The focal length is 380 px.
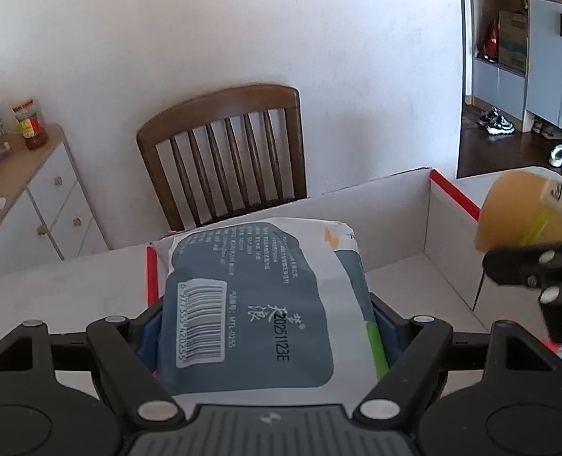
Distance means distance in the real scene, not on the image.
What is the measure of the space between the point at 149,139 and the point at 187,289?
85.9 cm

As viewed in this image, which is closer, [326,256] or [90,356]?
[90,356]

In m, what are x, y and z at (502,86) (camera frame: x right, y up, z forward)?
(1.636, 1.012, 2.300)

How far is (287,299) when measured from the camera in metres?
0.13

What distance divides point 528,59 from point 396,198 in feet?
7.97

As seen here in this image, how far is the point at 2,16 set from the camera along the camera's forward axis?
715 millimetres

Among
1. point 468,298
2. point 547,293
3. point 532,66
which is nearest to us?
point 547,293

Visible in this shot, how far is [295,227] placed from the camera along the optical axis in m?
0.17

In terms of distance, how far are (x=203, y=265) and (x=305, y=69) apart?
3.281 ft

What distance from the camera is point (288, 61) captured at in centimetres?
99.5

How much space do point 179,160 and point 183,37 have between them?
34.0 cm

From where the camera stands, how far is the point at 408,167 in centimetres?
127.4

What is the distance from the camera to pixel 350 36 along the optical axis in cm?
98.3

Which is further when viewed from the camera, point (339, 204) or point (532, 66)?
point (532, 66)

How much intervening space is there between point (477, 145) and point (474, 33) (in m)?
0.99

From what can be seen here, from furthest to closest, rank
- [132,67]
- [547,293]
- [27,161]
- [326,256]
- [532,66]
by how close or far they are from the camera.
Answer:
[532,66], [132,67], [27,161], [326,256], [547,293]

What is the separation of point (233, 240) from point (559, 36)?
248.1 centimetres

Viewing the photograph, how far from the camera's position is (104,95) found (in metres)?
0.94

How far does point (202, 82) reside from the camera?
98.0cm

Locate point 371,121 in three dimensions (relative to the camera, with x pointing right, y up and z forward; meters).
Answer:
(0.288, 0.338, 1.150)

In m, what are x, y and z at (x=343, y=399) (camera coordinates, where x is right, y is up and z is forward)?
(0.018, -0.049, 0.099)

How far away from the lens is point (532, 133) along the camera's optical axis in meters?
2.19
